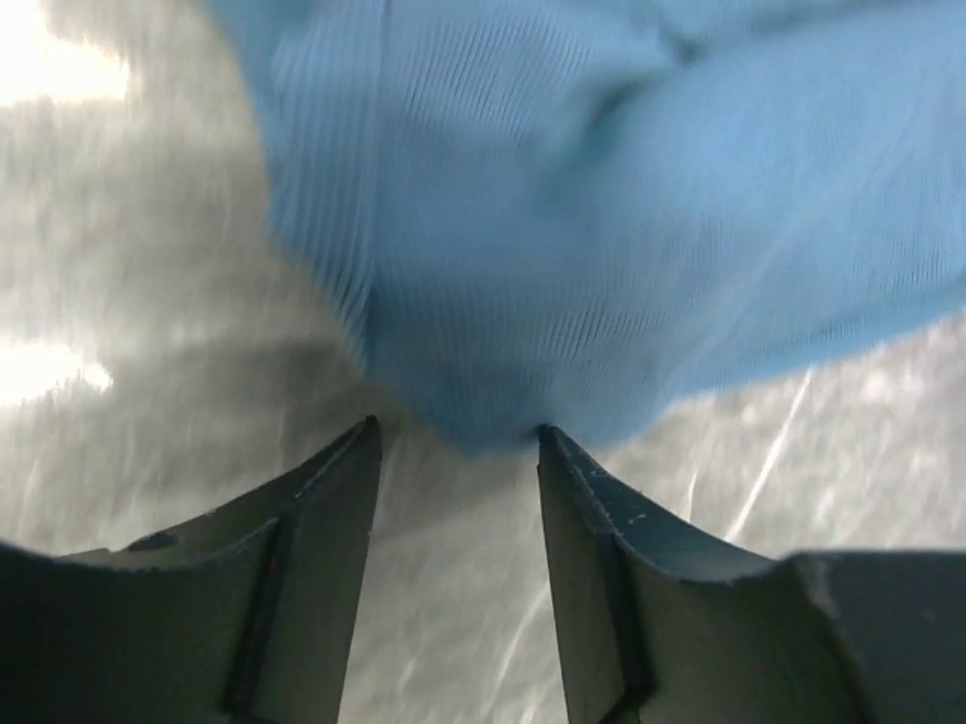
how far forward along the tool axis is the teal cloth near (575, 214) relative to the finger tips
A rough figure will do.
~4 cm
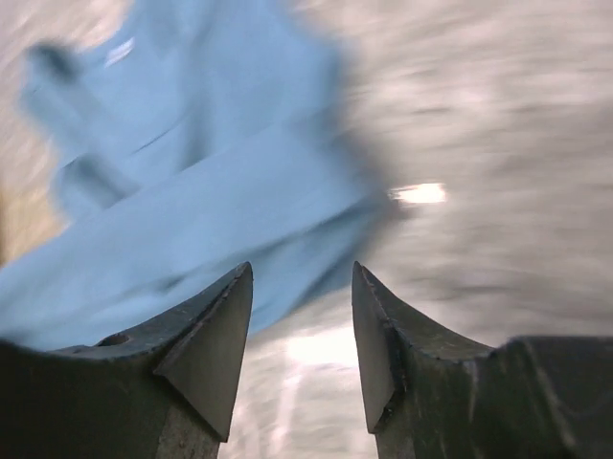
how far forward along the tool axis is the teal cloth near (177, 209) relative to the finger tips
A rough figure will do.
~8 cm
